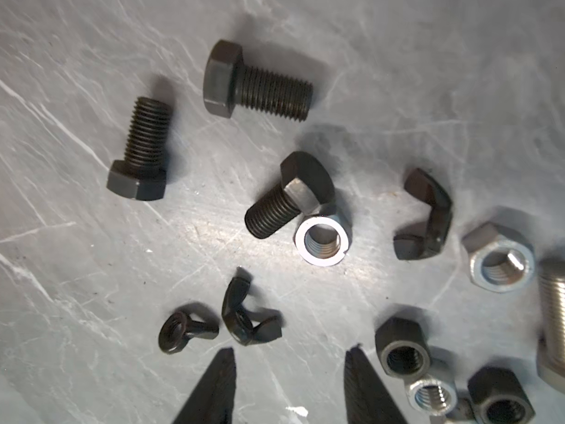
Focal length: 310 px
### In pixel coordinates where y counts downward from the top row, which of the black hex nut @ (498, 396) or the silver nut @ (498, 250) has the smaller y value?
the silver nut

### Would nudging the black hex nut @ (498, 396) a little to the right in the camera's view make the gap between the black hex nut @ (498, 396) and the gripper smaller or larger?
larger

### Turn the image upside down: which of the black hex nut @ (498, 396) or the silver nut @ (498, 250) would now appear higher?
the black hex nut

